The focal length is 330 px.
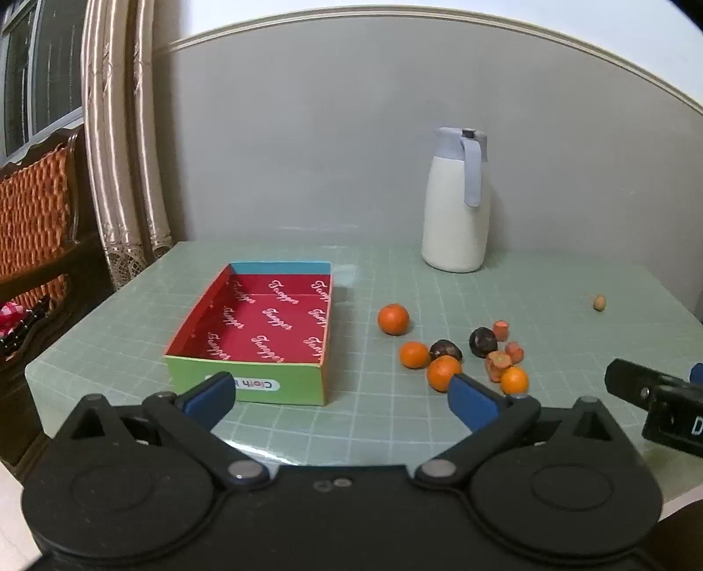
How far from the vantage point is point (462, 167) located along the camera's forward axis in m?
0.498

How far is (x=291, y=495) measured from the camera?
52 mm

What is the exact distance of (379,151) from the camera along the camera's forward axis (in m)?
0.653

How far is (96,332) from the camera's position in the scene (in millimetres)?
414

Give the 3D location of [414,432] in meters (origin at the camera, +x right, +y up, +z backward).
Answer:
(0.066, -0.129, -0.286)

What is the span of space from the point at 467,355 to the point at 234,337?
302 millimetres

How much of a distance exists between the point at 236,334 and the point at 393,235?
1.464ft

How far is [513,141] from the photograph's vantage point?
1.940ft

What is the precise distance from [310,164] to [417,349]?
1.661ft

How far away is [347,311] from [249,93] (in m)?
0.550

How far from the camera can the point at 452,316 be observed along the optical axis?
1.540ft

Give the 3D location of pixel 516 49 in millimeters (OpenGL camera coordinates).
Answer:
(375, 538, -487)

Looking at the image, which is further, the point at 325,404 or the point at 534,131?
the point at 534,131

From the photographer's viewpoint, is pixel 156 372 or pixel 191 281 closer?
pixel 156 372

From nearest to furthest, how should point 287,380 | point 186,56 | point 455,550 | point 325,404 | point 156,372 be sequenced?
point 455,550, point 287,380, point 325,404, point 156,372, point 186,56

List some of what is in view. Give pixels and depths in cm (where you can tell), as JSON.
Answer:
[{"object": "white jug", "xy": [457, 202], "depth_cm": 52.7}, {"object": "chair", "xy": [35, 220]}, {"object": "small tan ball", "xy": [599, 302], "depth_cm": 45.7}, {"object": "open box", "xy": [264, 327], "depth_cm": 43.7}]

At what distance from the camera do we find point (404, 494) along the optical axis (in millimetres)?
53

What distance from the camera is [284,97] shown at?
0.621 m
